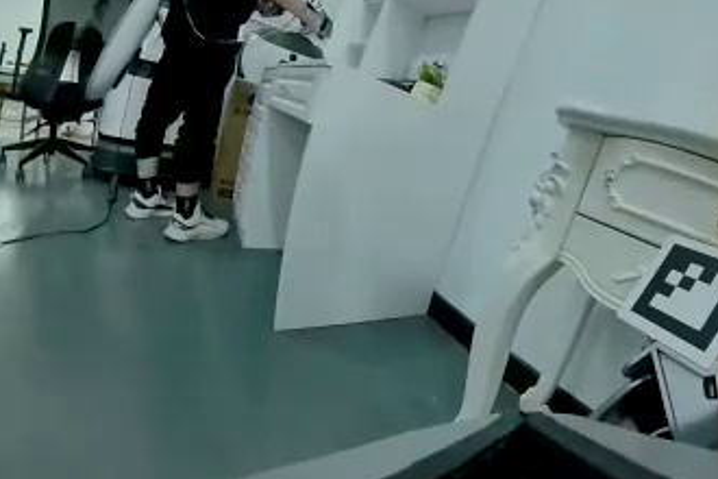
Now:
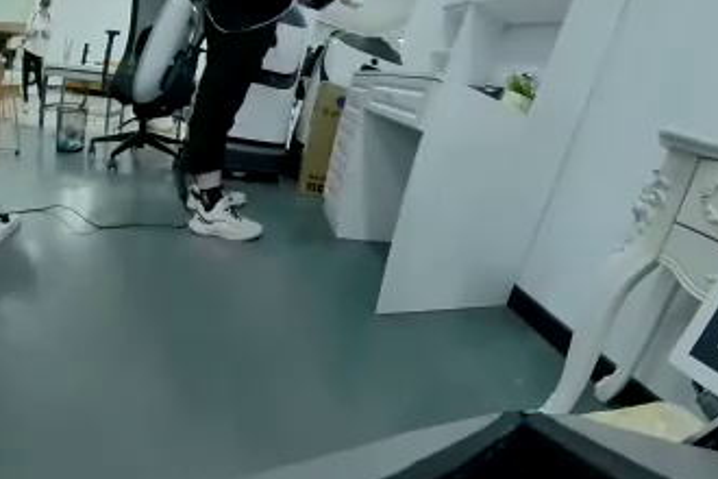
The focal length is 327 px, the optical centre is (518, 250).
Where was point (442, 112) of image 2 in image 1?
[335, 103]
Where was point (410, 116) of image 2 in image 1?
[300, 108]
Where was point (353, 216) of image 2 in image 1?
[259, 223]
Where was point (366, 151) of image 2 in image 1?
[271, 151]
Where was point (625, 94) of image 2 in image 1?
[543, 82]
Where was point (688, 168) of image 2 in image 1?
[591, 149]
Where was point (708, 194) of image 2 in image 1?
[612, 177]
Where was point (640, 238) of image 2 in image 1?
[538, 233]
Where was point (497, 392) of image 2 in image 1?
[410, 411]
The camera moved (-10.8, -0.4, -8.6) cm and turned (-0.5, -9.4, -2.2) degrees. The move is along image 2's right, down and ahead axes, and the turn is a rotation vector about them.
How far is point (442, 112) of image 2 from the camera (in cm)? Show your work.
Match in image 1: (335, 103)
Lens distortion: too large to triangulate
Estimated depth ≈ 85.2 cm
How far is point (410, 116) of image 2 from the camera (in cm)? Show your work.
Match in image 1: (300, 108)
Lens distortion: too large to triangulate
Estimated depth ≈ 89.9 cm
